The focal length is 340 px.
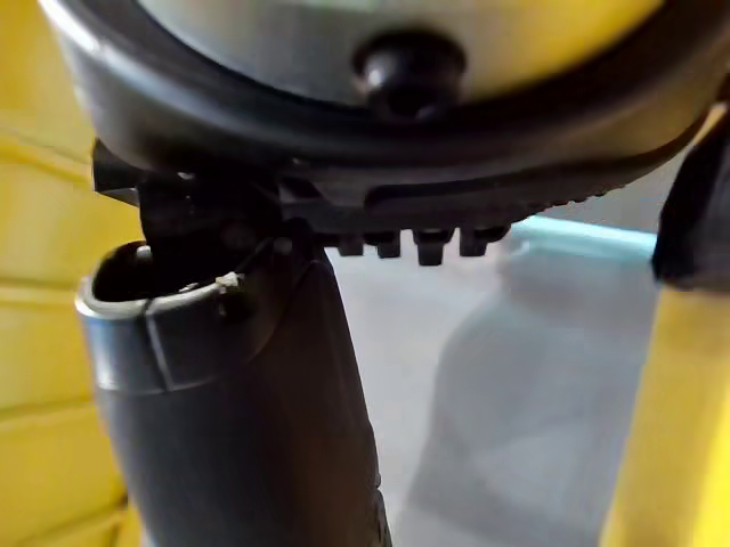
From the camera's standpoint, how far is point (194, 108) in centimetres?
5.3

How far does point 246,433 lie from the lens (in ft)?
0.186

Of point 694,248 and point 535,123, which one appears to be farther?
point 694,248

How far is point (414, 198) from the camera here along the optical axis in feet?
0.233

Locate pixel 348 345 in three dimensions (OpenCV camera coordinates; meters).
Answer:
(-0.006, 0.017, 0.086)

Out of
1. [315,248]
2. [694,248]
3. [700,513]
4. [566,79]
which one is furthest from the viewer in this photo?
[700,513]

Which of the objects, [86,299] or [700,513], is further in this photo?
[700,513]

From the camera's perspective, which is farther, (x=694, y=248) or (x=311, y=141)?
(x=694, y=248)

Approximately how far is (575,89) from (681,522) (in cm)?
26.1

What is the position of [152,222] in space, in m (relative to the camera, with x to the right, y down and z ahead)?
(-0.039, -0.010, 0.061)

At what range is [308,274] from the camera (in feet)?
0.219

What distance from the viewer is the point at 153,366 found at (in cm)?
5.1

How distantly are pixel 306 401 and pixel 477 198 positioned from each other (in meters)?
0.051

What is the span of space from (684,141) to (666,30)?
1.09 inches

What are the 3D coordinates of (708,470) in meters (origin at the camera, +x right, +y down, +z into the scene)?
(0.180, 0.103, 0.180)

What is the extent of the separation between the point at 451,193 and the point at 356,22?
0.032 meters

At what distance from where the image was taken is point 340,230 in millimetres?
81

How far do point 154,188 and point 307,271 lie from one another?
3.1 centimetres

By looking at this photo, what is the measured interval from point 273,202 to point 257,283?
1.7cm

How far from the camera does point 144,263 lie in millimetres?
66

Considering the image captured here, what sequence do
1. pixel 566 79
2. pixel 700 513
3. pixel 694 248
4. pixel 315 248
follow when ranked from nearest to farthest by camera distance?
pixel 566 79 < pixel 315 248 < pixel 694 248 < pixel 700 513

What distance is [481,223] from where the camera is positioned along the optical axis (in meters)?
0.081

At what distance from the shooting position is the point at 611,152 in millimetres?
59
